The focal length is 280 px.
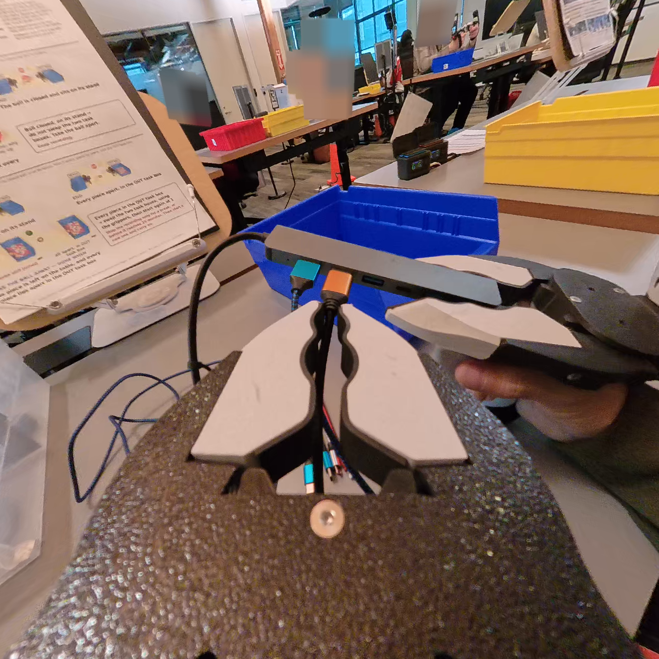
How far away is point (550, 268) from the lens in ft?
0.617

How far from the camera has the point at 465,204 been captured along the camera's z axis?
13.64 inches

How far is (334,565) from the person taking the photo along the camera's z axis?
44 mm

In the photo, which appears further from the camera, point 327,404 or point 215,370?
point 327,404

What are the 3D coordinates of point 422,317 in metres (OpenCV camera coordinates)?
(0.048, -0.006, 0.144)

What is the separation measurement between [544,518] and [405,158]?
2.560 feet

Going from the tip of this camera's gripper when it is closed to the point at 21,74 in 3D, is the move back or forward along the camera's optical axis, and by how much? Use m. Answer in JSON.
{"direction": "forward", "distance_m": 0.204}

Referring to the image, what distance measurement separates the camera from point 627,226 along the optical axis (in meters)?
0.400

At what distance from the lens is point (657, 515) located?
0.155 meters

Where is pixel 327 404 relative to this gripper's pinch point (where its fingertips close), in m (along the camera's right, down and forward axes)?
(-0.002, 0.087, 0.138)

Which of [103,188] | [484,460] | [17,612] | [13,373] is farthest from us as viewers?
[103,188]

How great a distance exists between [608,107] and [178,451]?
2.808ft

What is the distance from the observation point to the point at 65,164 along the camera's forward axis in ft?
1.188

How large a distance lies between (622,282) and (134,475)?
1.534ft

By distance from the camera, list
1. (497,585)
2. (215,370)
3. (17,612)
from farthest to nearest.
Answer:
(17,612) > (215,370) > (497,585)

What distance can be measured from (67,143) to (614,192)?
808 mm

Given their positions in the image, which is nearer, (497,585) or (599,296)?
(497,585)

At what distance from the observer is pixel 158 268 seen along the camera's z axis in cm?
40.6

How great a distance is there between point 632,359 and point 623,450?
7.4cm

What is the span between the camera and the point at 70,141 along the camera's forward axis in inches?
14.35

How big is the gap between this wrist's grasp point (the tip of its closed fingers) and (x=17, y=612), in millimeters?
325

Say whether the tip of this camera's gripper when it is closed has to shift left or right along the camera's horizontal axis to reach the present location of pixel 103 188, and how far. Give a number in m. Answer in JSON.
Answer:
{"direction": "left", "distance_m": 0.310}

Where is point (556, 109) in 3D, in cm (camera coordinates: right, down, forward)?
(47.5, -46.0, 57.9)

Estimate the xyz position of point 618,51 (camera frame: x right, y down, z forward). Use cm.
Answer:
(296.1, -284.8, 283.5)

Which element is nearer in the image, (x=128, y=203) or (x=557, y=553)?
(x=557, y=553)

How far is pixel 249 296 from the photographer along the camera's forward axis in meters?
0.478
